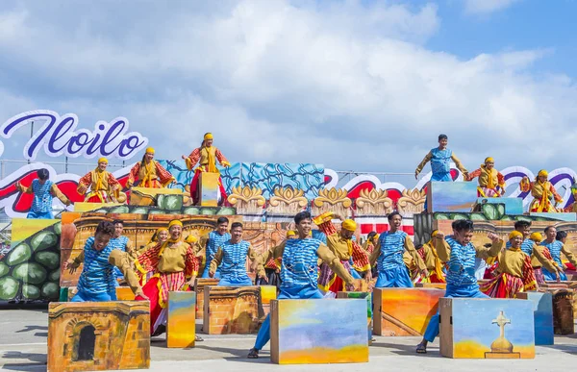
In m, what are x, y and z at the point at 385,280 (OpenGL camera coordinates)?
(1.46, -1.43, -10.72)

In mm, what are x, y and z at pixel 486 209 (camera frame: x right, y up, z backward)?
(4911, -574, -17578)

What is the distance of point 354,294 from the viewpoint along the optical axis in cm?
877

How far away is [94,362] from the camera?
6645 millimetres

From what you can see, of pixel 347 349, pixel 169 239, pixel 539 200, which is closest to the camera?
pixel 347 349

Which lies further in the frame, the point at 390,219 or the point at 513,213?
the point at 513,213

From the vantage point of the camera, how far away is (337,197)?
2186cm

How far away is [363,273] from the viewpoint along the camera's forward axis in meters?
11.1

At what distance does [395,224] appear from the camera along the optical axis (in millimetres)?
10523

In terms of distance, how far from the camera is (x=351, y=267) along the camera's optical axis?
10.9 m

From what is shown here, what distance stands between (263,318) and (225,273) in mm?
973

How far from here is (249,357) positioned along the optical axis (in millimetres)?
7625

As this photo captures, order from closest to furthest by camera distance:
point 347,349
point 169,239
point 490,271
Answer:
point 347,349 < point 169,239 < point 490,271

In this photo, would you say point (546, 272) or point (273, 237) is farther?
point (273, 237)

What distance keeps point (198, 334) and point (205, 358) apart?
2.49 metres

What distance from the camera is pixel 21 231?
1678 centimetres

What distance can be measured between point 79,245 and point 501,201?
34.9ft

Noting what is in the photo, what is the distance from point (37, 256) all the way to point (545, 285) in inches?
434

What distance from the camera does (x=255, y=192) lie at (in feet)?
68.4

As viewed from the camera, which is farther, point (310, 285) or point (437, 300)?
point (437, 300)

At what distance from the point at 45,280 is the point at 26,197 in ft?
37.6

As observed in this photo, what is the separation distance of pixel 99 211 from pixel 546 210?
12.6 metres

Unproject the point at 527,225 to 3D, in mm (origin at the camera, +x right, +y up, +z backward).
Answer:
(3838, -633, -11359)
